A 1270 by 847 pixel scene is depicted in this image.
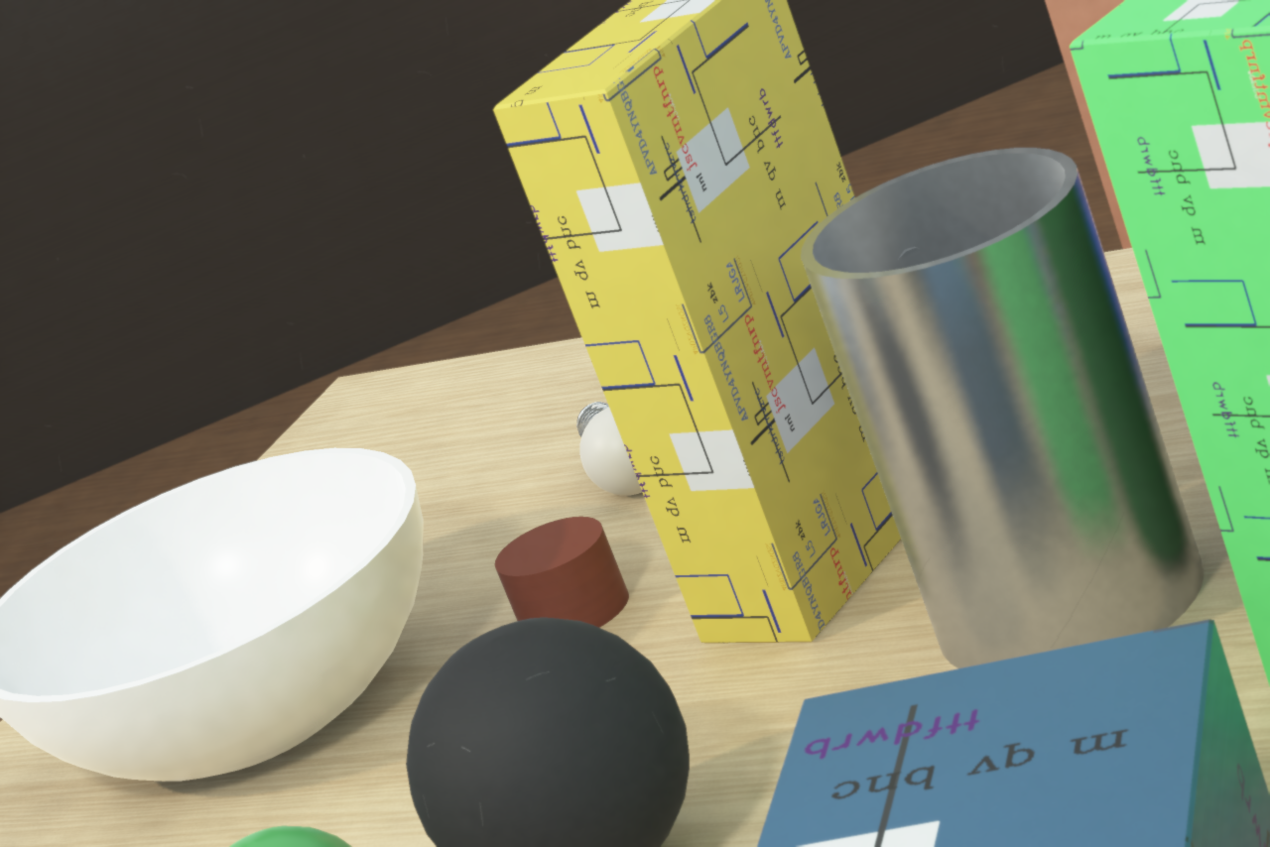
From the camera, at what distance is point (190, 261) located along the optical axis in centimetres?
402.6

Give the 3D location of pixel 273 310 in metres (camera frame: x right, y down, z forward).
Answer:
(-0.472, -0.147, 4.071)

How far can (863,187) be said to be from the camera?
4.041 m

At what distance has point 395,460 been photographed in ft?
2.946

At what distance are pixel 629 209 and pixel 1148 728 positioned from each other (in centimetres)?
23.1

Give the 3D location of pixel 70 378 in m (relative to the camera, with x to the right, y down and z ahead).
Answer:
(-0.730, -0.058, 4.037)

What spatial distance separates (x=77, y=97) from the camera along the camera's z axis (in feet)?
12.892

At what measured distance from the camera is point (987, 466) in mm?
736

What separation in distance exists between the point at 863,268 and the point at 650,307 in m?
0.055

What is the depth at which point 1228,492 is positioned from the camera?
25.96 inches

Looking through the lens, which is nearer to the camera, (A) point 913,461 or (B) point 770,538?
(A) point 913,461

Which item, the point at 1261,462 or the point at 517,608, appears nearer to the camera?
the point at 1261,462

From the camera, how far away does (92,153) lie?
12.975ft

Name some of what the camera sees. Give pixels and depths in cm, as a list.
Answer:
- bowl [207,600]: 93.7 cm
- box [709,300]: 78.9 cm

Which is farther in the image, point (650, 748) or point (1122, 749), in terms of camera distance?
point (650, 748)

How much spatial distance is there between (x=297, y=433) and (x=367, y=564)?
0.883 ft

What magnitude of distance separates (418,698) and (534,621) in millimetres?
147

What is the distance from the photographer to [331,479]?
3.036ft
